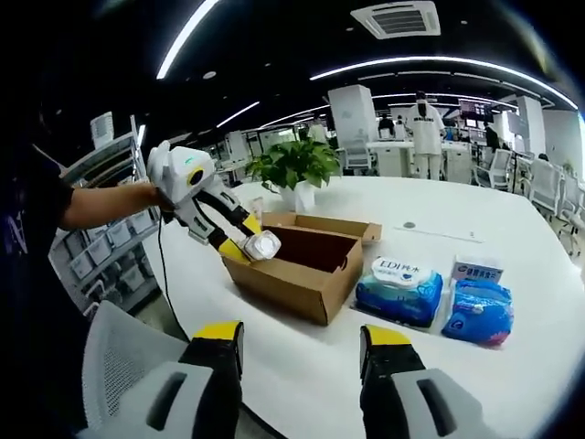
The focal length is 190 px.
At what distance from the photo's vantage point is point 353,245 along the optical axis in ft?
1.251

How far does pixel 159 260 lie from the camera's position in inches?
28.48

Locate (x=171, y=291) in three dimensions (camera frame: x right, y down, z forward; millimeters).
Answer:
(-413, 175, 488)

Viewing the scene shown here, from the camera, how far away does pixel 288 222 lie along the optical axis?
632mm

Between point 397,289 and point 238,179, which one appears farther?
point 238,179

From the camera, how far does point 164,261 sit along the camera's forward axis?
0.695 metres

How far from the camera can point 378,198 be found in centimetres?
76.4

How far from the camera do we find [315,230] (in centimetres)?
44.0

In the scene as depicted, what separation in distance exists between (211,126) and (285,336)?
22.579ft

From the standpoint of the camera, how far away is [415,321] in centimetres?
25.7

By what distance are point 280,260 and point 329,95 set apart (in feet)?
19.675

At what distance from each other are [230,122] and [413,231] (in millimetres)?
6624

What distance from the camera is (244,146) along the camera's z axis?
5.844 meters

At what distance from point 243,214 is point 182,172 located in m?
0.110

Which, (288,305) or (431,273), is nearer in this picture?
(431,273)

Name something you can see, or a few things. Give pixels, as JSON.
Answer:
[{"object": "table", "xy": [511, 384]}]

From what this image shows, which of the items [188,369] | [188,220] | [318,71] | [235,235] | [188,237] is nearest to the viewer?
[188,369]

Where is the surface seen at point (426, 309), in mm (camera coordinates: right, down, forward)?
(192, 115, 239)
